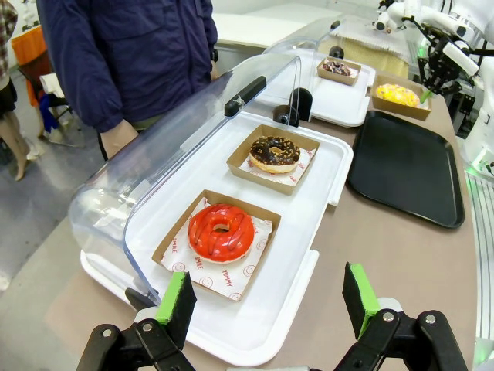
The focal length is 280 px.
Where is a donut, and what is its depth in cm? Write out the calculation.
Location: (221, 228)
Edges: (188, 233), (254, 233)
Size in pixels = 254 − 188 = 66 px
True size ≈ 9.1 cm
Distance from the camera = focal length × true size ÷ size in pixels = 280 × 9.1 ÷ 66 = 38.6 cm
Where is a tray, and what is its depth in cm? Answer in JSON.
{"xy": [404, 166], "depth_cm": 54.0}
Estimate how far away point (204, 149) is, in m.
0.552
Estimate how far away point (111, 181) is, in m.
0.251
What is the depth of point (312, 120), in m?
0.651
